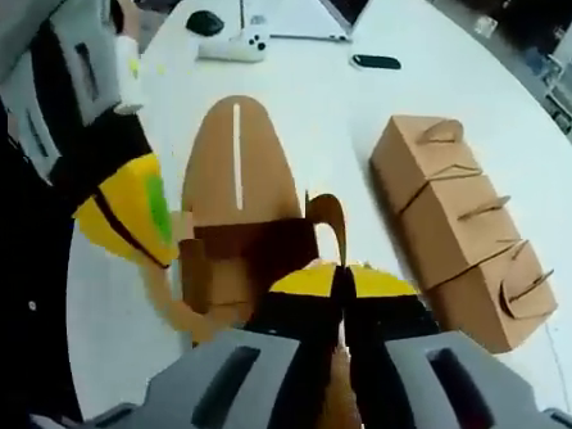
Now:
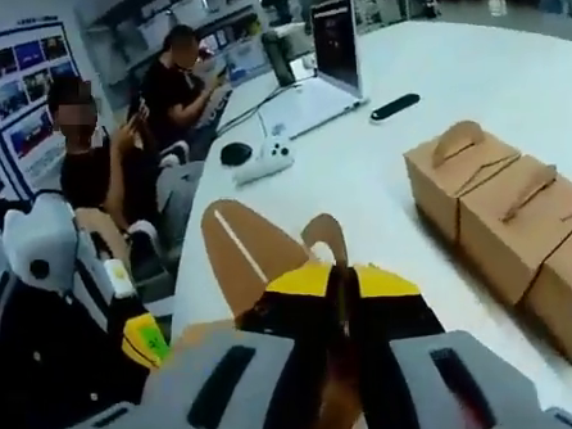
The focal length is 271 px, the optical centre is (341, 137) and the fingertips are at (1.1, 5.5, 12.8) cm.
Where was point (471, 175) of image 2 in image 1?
[444, 167]
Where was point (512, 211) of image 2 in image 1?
[469, 214]
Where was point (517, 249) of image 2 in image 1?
[462, 245]
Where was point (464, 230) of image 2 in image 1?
[415, 208]
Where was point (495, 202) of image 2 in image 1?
[457, 200]
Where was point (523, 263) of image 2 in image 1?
[464, 258]
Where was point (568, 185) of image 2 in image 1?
[508, 217]
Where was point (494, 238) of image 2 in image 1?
[447, 227]
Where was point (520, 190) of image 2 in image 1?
[480, 203]
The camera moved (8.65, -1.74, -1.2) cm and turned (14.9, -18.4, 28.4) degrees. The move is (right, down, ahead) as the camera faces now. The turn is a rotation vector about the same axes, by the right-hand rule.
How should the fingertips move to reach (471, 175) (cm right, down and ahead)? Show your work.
Match in image 1: (444, 167)
Lens distortion: significant, but it mostly cancels in the depth
With the camera's turn undone = (444, 167) rotated by (-14.9, 18.4, -28.4) degrees = (589, 160)
Shift in x = 589 - 471 = 118 px
Pixels from centre = 589 - 341 = 248 px
Depth = (focal length · move right - pixels from centre · move ahead) / shift = (271 · 8.65 - 248 · (-1.2)) / 118 = (2344.15 - (-297.6)) / 118 = 2641.75 / 118 = 22.4 cm
Right of the camera ≈ 11.7 cm
Down from the camera ≈ 3.4 cm
From the fingertips = (right, down, depth) - fingertips = (11.7, 3.4, 22.4) - (1.1, 5.5, 12.8) = (10.6, -2.1, 9.6) cm
Between the fingers? no
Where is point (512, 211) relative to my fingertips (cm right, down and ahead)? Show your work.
Match in image 1: (469, 214)
Lens distortion: significant, but it mostly cancels in the depth
With the camera's turn undone = (469, 214) rotated by (-14.9, 18.4, -28.4) degrees = (672, 201)
Shift in x = 672 - 512 = 160 px
Pixels from centre = 672 - 341 = 331 px
Depth = (focal length · move right - pixels from centre · move ahead) / shift = (271 · 8.65 - 331 · (-1.2)) / 160 = (2344.15 - (-397.2)) / 160 = 2741.35 / 160 = 17.1 cm
Right of the camera ≈ 12.9 cm
Down from the camera ≈ 5.6 cm
From the fingertips = (right, down, depth) - fingertips = (12.9, 5.6, 17.1) - (1.1, 5.5, 12.8) = (11.8, 0.1, 4.3) cm
Between the fingers? no
